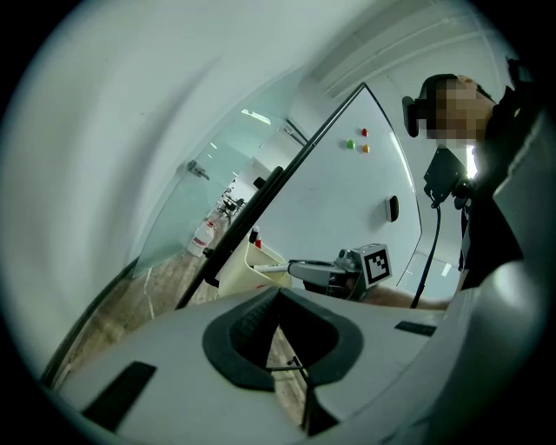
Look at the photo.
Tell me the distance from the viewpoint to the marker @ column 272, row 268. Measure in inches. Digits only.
9.5
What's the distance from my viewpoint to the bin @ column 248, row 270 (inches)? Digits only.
8.1
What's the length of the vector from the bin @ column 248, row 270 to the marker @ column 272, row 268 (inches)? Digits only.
2.1
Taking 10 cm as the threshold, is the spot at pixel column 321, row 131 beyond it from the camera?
yes
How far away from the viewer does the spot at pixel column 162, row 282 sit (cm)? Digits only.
91.5
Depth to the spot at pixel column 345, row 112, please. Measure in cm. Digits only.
32.2
